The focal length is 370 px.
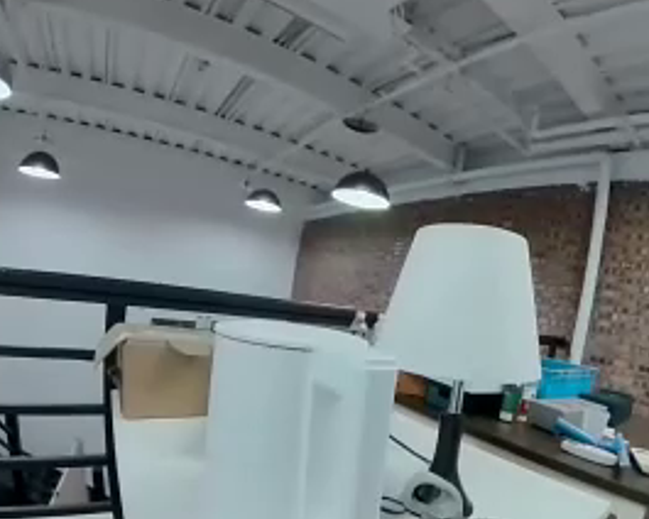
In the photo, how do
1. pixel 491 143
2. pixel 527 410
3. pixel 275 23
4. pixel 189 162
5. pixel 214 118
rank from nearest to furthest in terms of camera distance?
pixel 527 410
pixel 275 23
pixel 491 143
pixel 214 118
pixel 189 162

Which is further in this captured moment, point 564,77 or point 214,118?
point 214,118

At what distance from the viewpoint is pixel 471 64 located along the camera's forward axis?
102.25 inches

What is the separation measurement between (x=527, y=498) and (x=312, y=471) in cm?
40.1

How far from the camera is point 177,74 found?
12.213 feet

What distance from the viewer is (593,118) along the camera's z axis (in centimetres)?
238.3

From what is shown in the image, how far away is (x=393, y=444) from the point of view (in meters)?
0.623

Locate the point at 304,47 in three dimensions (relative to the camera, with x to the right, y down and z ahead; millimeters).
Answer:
(-224, -1741, 3044)

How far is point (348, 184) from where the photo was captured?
316.7cm

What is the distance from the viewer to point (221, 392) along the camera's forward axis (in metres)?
0.291

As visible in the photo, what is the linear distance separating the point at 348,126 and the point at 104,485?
14.627ft

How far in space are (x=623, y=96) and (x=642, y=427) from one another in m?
2.722

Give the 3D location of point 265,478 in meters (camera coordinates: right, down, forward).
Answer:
(-0.054, 0.165, 0.261)

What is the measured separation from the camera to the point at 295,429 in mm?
260

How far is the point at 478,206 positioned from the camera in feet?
12.312

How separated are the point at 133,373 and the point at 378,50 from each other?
2991 mm

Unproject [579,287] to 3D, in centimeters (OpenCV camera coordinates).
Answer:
(210.3, 15.7, 261.2)

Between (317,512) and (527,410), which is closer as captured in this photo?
(317,512)

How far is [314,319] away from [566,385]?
95.9cm

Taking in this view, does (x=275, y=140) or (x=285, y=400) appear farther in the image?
(x=275, y=140)

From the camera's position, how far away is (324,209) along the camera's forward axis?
6066mm

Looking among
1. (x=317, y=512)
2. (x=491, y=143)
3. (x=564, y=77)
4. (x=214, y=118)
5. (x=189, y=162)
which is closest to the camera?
(x=317, y=512)

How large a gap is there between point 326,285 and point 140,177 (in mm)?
2998
